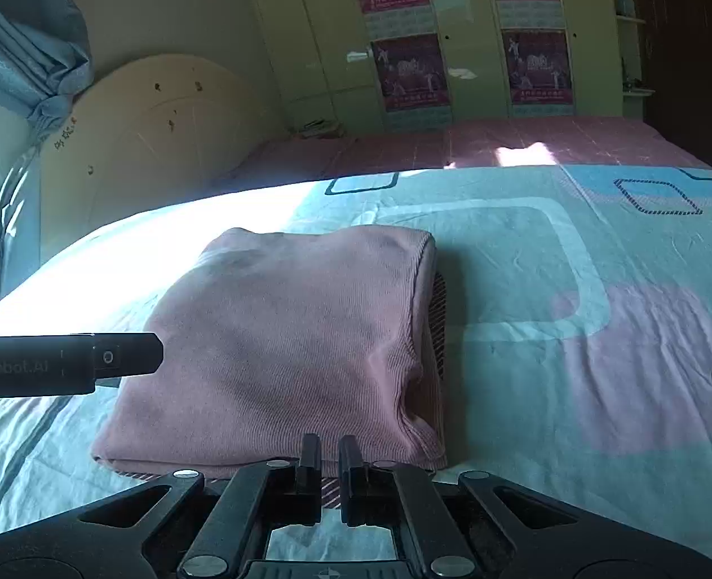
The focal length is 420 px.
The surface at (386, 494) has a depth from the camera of 0.3ft.
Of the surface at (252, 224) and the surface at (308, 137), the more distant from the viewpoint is the surface at (308, 137).
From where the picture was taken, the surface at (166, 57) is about 4.4ft away.
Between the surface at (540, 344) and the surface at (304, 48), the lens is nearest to the surface at (540, 344).
